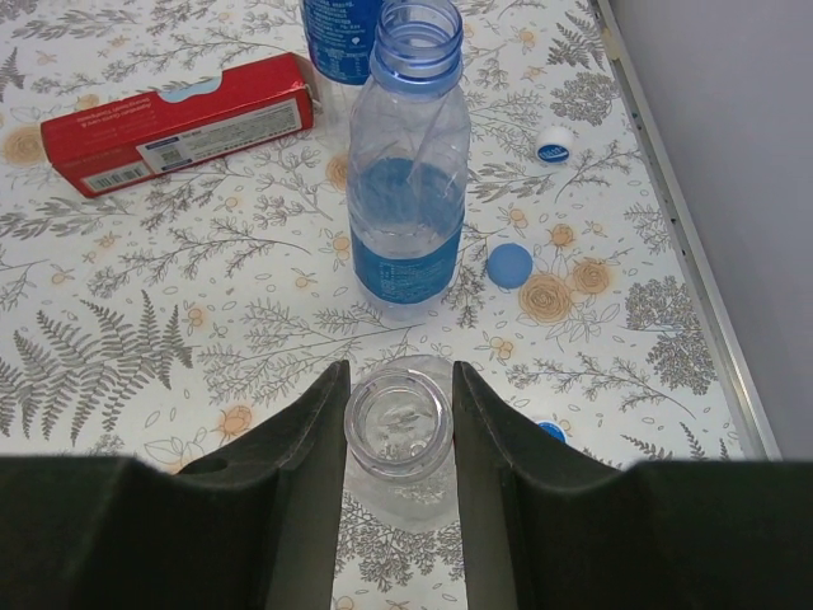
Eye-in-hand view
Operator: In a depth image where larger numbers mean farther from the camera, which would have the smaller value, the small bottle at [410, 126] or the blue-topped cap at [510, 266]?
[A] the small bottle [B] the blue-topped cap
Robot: A
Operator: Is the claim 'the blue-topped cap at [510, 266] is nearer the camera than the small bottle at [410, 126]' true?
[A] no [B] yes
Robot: A
